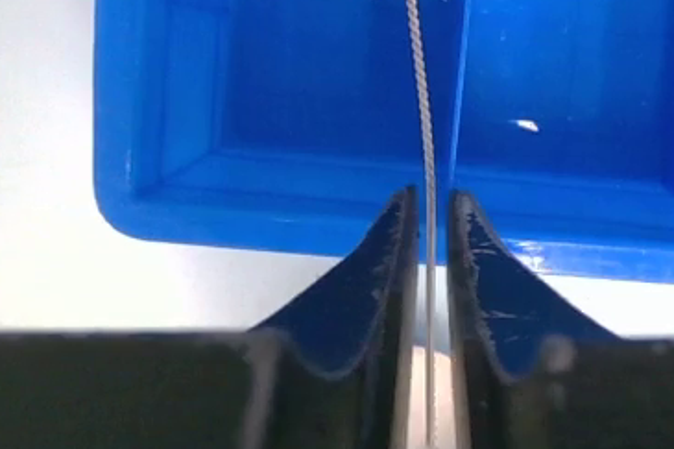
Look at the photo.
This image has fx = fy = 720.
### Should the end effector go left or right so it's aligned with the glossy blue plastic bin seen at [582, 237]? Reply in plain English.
Right!

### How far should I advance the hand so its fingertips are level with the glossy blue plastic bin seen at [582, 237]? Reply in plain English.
About 0.6 inches along the axis.

